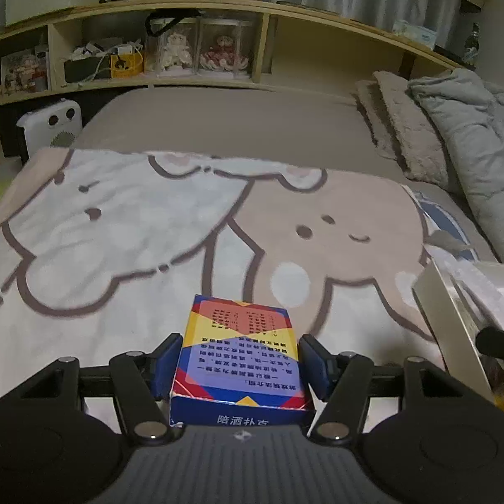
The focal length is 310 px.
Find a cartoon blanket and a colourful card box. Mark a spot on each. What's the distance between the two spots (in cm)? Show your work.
Cartoon blanket: at (118, 235), depth ≈ 35.3 cm
Colourful card box: at (243, 346), depth ≈ 12.8 cm
Gap in the image plane ≈ 16.7 cm
Depth gap = 35.3 - 12.8 = 22.5 cm
Distance = √(gap in the image plane² + depth gap²) = √(16.7² + 22.5²) = 28.0 cm
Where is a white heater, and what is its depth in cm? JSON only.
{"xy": [50, 125], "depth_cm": 73.4}
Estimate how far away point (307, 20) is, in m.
0.701
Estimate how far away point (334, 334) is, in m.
0.303
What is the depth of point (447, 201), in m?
0.604
